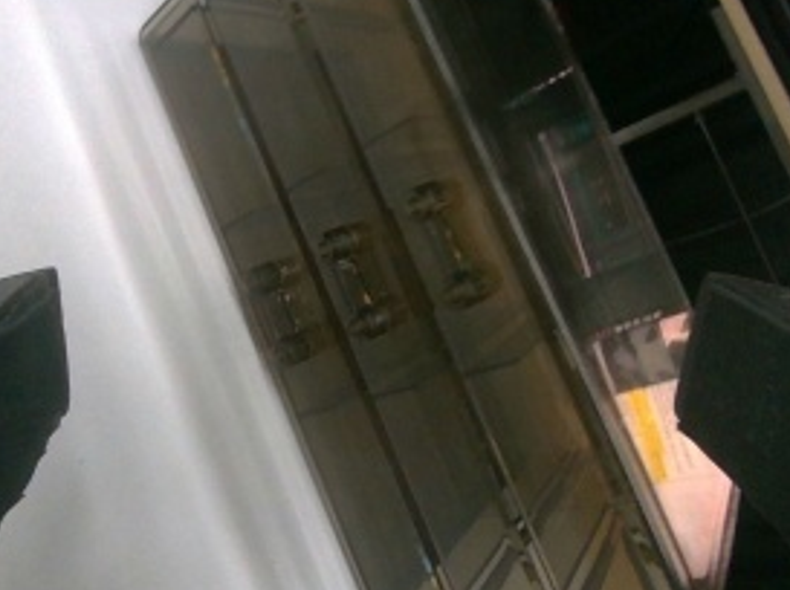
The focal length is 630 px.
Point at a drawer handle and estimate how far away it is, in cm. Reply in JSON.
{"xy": [467, 281], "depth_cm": 16.7}
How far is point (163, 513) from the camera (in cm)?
18.1
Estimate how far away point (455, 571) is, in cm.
19.4
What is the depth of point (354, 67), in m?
0.18
